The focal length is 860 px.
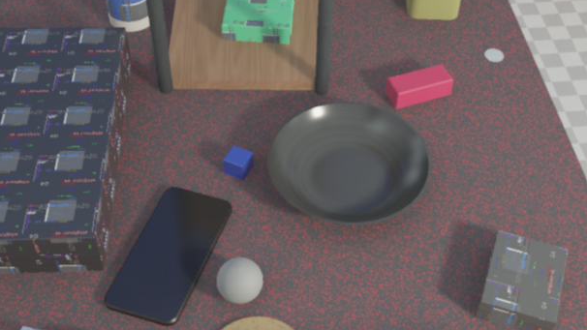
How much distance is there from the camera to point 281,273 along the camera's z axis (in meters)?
0.838

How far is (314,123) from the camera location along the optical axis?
0.944 metres

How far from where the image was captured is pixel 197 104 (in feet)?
3.246

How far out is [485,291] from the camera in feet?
2.592

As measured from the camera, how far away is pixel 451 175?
36.31 inches

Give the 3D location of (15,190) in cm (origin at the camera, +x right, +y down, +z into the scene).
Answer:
(-26.5, 2.4, 83.3)

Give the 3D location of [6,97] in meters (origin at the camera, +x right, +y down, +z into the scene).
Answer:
(-0.301, -0.071, 0.915)

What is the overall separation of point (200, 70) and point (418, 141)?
0.895 feet

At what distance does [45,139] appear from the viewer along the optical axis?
2.875 feet

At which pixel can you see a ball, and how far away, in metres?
(239, 281), 0.785 metres

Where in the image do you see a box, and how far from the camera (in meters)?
(523, 285), 0.795 meters

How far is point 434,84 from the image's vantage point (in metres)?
0.980

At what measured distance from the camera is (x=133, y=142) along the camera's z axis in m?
0.949
